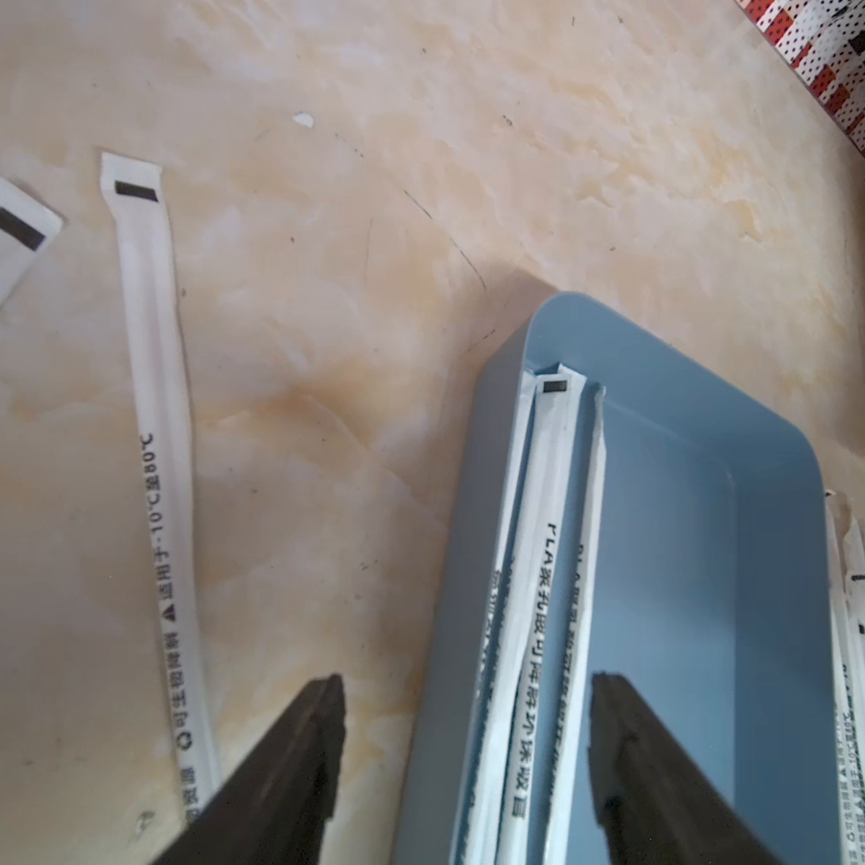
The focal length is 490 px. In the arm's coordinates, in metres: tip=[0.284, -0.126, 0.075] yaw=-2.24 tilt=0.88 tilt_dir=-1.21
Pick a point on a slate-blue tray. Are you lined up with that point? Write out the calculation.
Slate-blue tray: at (713, 614)
Going straight down, the gripper lands at: (352, 653)
Error right in the picture ≈ 0.180 m
Error up in the picture ≈ 0.002 m
Picture right, in the arm's axes = (cos(yaw), sin(yaw)) = (cos(-2.24), sin(-2.24)) = (-0.620, -0.784)
Picture up, in the arm's axes = (-sin(yaw), cos(yaw)) = (0.784, -0.620)
Move = error right · picture right + error up · picture up = 0.180 · (-0.620, -0.784) + 0.002 · (0.784, -0.620) = (-0.110, -0.142) m
Goal = tip + move = (0.284, -0.126) + (-0.110, -0.142) = (0.174, -0.268) m
Distance to move = √((-0.110)² + (-0.142)²) = 0.180 m
Lined up (within 0.02 m)? 0.180 ≥ 0.02, so no
